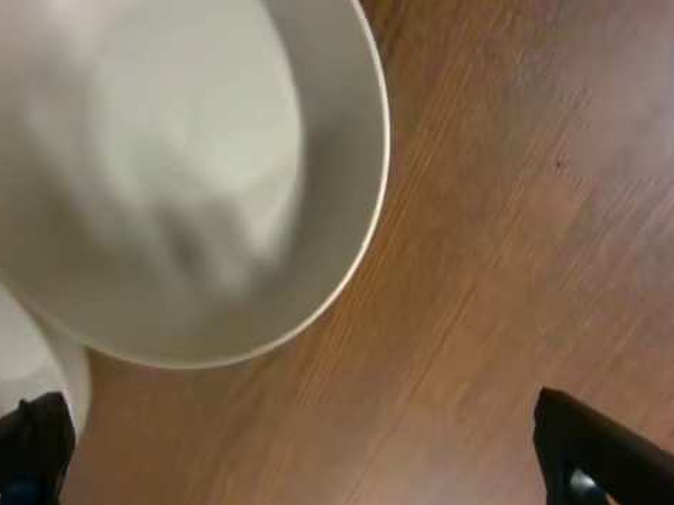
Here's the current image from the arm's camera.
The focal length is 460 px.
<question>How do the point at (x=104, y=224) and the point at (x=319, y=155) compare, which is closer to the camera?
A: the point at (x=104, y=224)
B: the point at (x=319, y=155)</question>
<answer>B</answer>
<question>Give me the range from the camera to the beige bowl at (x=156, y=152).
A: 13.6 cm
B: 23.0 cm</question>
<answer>B</answer>
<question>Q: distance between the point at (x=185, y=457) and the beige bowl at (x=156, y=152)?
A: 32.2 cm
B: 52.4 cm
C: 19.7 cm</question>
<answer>C</answer>
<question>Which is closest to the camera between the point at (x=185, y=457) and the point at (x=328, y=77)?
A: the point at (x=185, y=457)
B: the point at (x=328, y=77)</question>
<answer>B</answer>
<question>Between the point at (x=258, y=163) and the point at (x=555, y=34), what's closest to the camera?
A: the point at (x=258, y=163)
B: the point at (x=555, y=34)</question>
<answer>B</answer>
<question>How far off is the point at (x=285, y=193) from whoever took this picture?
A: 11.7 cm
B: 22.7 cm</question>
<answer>B</answer>
